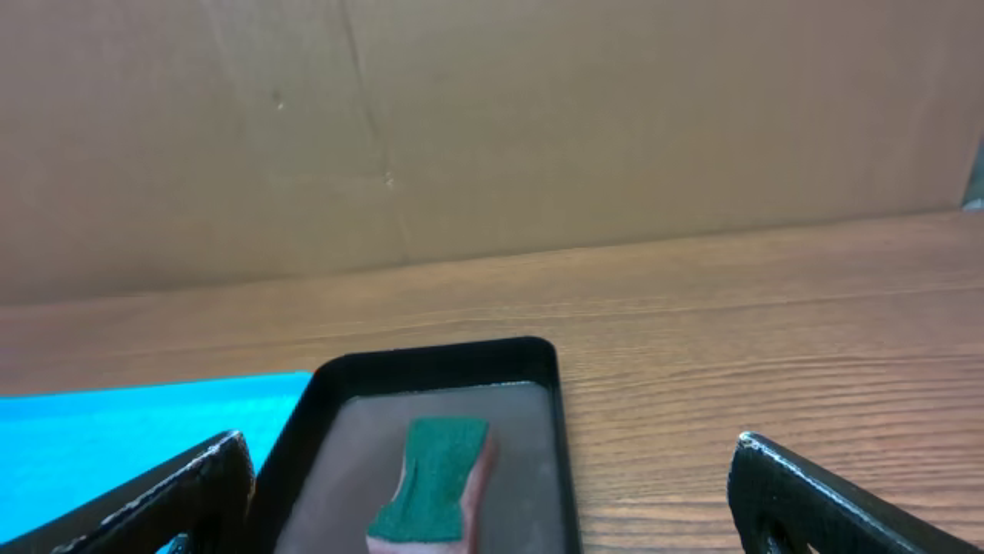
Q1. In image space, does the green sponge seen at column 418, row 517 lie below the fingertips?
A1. Yes.

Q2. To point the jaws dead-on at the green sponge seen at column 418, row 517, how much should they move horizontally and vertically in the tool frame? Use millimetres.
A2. Left: 38 mm / down: 162 mm.

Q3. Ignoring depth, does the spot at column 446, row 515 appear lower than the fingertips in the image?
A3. Yes.

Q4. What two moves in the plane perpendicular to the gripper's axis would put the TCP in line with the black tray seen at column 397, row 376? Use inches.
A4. Left: 2.9 in / down: 6.7 in.

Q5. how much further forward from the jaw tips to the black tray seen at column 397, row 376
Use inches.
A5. Around 10.3 in.

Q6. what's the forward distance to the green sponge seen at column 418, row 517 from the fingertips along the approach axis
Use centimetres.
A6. Around 12.0 cm.

